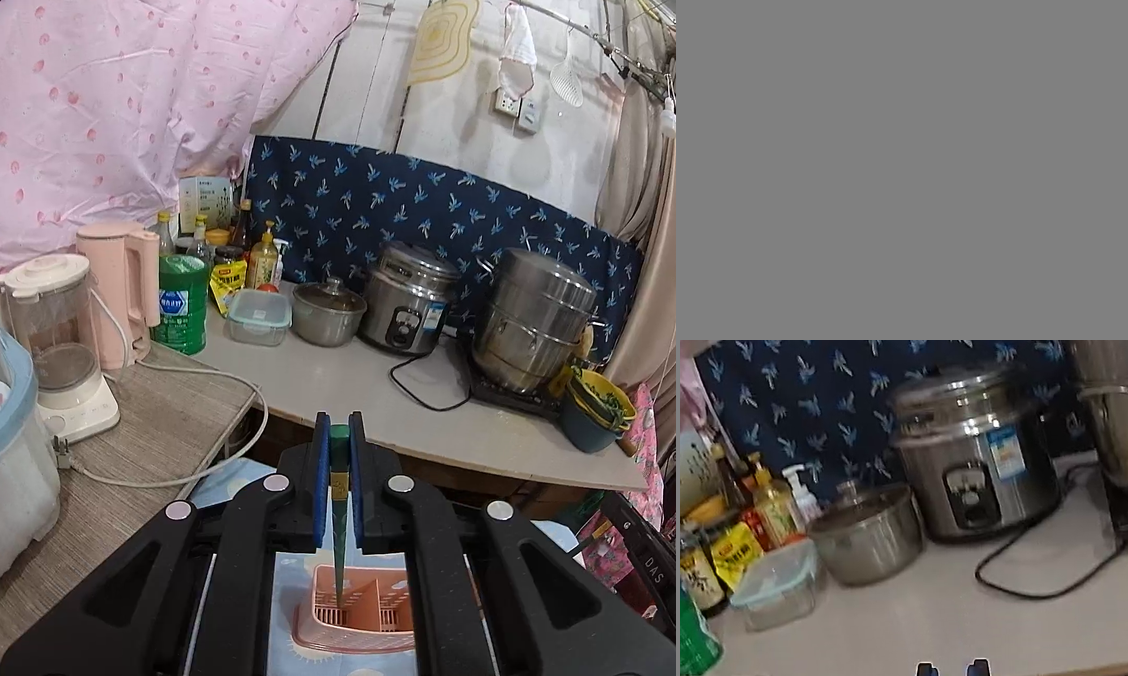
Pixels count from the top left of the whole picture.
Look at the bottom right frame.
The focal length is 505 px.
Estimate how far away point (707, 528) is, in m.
0.91
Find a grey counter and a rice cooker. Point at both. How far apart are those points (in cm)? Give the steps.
Grey counter: at (1113, 612), depth ≈ 54.1 cm
Rice cooker: at (974, 449), depth ≈ 72.2 cm
Difference across the image ≈ 26.3 cm
Depth difference = 72.2 − 54.1 = 18.1 cm
Total distance = √(difference across the image² + depth difference²) = √(26.3² + 18.1²) = 31.9 cm
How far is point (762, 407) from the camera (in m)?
1.08
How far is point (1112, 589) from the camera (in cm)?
58.0
